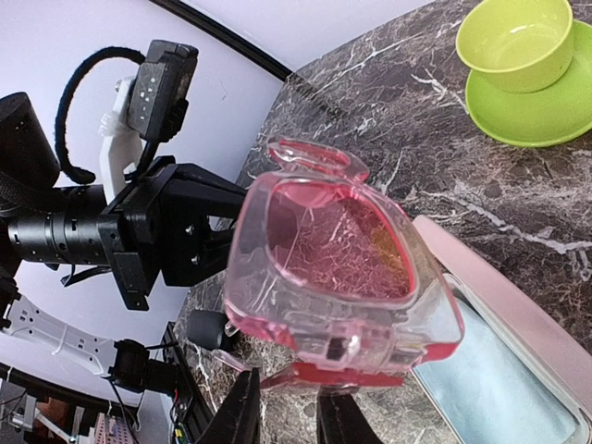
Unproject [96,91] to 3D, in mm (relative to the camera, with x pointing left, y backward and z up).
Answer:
(442, -601, 305)

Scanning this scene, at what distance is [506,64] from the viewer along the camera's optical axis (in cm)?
22.0

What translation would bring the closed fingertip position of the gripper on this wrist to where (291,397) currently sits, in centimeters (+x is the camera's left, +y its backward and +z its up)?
(-0.4, -20.6, -13.2)

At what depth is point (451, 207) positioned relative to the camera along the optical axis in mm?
244

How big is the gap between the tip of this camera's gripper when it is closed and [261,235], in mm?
49

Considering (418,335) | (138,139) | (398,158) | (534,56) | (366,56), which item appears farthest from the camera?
(366,56)

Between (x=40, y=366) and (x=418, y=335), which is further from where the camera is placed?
(x=40, y=366)

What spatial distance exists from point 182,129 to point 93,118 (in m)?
0.218

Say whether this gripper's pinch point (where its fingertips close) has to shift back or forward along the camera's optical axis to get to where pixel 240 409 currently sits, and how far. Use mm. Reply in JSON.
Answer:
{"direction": "back", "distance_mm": 25}

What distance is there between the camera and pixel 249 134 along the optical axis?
791 millimetres

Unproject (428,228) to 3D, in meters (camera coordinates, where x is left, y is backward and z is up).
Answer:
(-0.078, -0.163, -0.003)

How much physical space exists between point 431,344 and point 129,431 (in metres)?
0.853

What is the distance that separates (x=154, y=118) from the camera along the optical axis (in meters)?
0.147

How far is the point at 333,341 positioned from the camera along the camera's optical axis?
0.238ft

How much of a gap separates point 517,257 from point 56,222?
12.21 inches

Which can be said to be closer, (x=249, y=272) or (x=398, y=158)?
(x=249, y=272)

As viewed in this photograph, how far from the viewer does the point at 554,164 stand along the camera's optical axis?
17.4 centimetres

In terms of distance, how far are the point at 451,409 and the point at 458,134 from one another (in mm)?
236

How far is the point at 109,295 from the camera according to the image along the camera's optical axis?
65.5 cm

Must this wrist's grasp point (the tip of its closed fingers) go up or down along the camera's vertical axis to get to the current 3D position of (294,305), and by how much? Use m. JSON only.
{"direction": "up", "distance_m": 0.031}

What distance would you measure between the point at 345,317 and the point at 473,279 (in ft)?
0.288

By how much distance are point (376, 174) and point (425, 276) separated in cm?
26.4

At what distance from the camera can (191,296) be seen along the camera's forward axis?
0.673 metres

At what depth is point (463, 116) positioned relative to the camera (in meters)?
0.266

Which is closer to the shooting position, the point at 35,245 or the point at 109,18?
the point at 35,245

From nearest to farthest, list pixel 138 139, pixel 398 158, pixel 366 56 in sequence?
pixel 138 139, pixel 398 158, pixel 366 56

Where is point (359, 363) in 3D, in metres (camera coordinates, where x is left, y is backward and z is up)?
(-0.018, -0.072, -0.035)
